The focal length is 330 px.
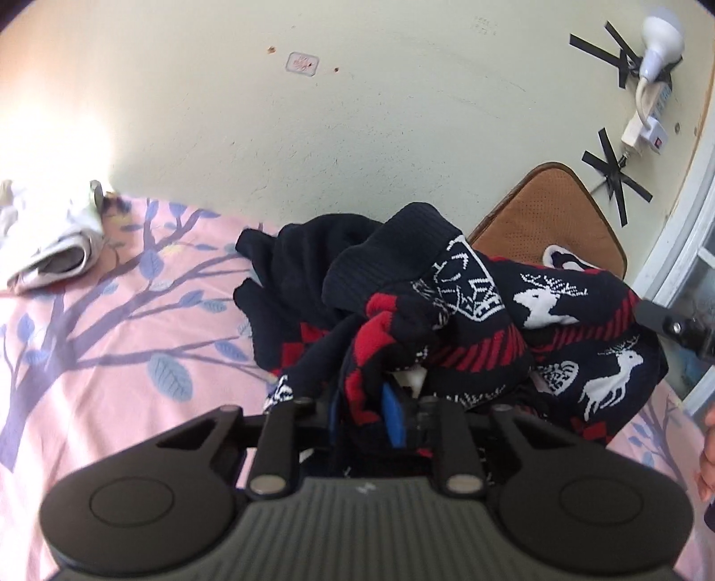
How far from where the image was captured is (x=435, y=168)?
39.7 cm

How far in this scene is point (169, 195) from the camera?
358mm

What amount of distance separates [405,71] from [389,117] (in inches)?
2.46

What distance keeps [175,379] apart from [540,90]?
52.0 cm

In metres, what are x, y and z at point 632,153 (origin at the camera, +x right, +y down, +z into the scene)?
(0.468, -0.265, 0.393)

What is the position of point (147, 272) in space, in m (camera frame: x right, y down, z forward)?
(-0.206, -0.030, 0.260)

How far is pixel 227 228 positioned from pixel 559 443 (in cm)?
38.9

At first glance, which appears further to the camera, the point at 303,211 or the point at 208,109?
the point at 303,211

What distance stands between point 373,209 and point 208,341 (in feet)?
0.91

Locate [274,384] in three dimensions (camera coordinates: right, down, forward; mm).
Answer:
(-62, 54, 212)

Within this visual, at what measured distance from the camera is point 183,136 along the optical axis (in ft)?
1.04

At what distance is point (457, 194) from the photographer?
1.384 ft

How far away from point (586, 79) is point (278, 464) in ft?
1.85

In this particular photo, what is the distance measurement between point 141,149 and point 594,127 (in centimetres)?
64.5

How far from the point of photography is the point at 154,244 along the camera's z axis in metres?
0.30

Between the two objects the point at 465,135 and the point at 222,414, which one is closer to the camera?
the point at 222,414

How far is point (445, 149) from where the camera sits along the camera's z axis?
15.04 inches

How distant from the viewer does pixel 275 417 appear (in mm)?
89

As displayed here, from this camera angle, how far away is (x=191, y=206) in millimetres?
372

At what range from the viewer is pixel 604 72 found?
310 mm

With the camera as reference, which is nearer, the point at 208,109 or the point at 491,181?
the point at 208,109

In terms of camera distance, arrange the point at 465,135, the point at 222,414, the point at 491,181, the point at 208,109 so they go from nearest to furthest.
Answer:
the point at 222,414 → the point at 208,109 → the point at 465,135 → the point at 491,181

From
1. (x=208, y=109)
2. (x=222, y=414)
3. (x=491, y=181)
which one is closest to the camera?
(x=222, y=414)
